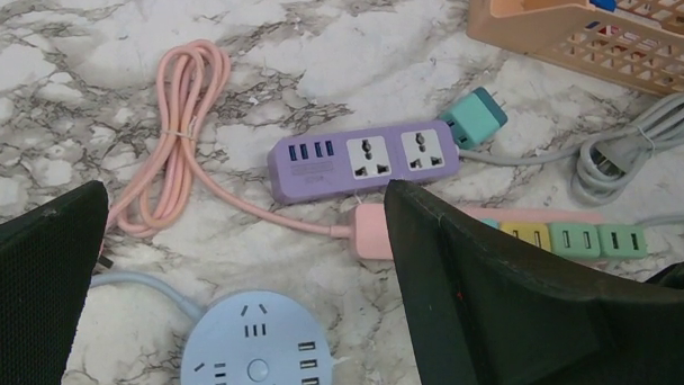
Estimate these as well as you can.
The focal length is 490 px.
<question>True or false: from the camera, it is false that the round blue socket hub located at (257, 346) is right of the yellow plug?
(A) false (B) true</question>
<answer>(B)</answer>
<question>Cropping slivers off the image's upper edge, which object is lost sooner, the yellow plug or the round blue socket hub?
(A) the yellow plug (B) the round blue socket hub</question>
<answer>(A)</answer>
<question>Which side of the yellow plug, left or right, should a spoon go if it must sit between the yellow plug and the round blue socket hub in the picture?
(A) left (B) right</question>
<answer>(A)</answer>
